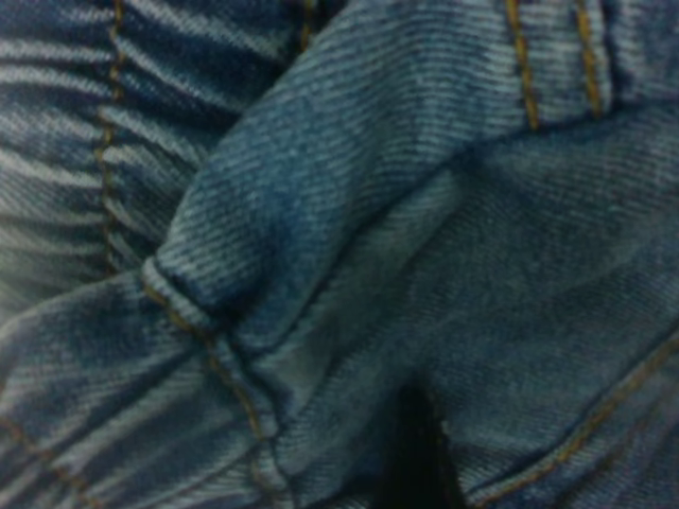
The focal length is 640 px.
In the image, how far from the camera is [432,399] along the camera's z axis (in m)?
0.131

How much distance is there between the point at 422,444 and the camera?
0.333ft

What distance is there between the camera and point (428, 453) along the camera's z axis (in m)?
0.099

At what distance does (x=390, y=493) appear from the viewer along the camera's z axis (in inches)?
3.50

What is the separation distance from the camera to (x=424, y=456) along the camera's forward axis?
0.098 metres

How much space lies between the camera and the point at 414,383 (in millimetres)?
132

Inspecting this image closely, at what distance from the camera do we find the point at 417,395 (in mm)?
123

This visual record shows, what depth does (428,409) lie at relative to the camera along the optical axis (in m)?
0.116

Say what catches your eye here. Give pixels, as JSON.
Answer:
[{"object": "puckered waistband", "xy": [62, 167]}]
